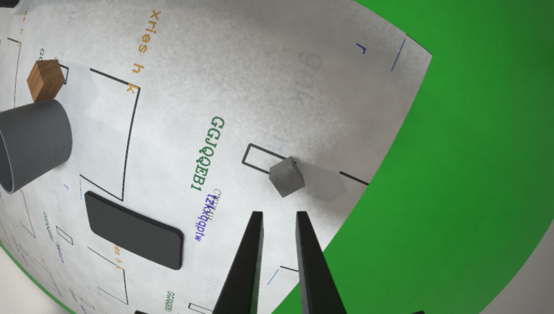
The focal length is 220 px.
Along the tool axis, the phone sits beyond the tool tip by 8.6 centimeters.
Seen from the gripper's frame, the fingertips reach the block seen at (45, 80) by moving 26.2 centimeters left, 10.9 centimeters up and 5.9 centimeters forward.
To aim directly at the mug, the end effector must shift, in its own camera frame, up.
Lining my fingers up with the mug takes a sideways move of 26.0 centimeters left.
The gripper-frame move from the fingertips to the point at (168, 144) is 10.9 centimeters left, 1.9 centimeters up and 9.2 centimeters forward.
